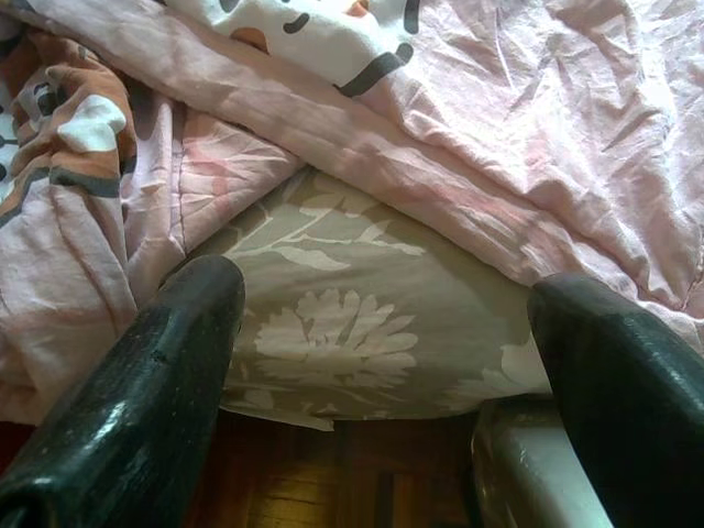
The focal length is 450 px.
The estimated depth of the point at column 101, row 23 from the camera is 0.28 meters.
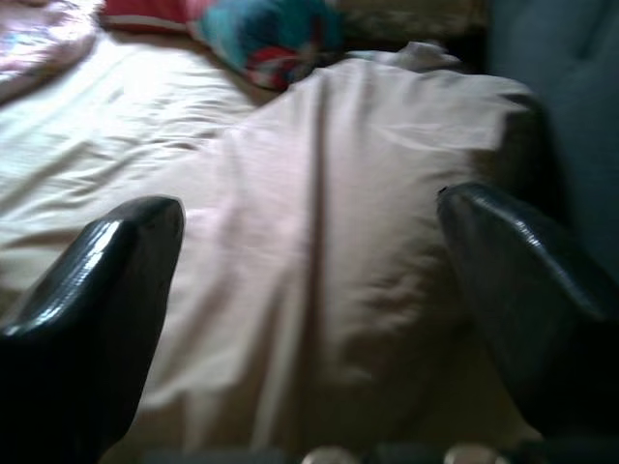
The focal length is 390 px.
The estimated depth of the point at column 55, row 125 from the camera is 0.73 meters.
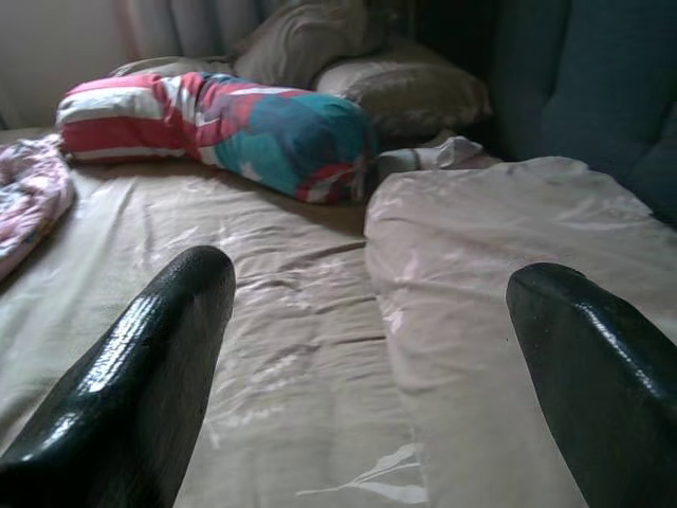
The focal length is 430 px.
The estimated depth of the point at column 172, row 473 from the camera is 0.07 meters.
